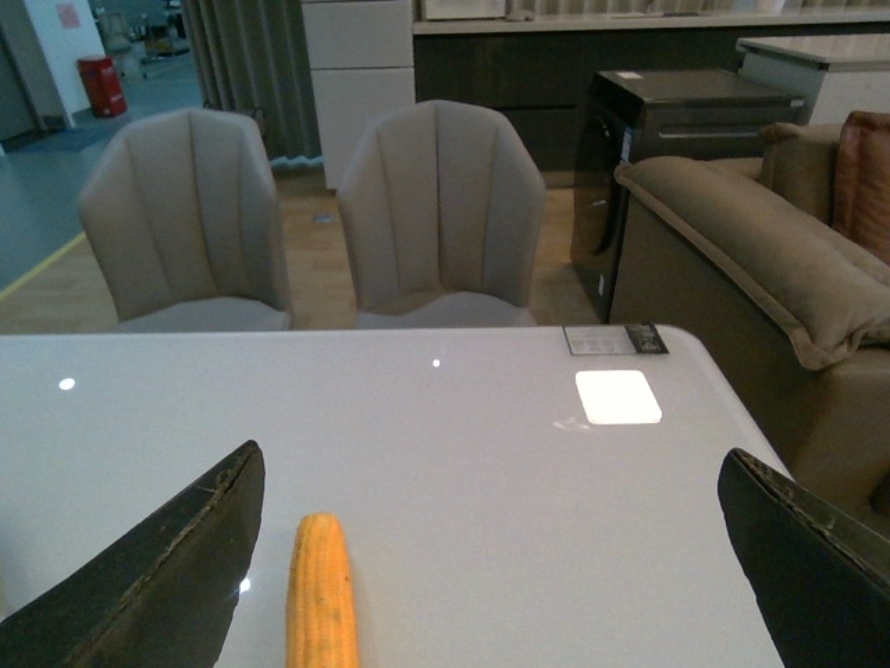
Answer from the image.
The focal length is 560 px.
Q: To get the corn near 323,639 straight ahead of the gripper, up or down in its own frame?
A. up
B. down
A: B.
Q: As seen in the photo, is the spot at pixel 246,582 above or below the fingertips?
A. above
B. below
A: B.
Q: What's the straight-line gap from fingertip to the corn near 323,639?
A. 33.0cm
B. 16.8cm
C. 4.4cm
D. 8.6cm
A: A.
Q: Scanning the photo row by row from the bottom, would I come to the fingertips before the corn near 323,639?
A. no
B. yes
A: A.
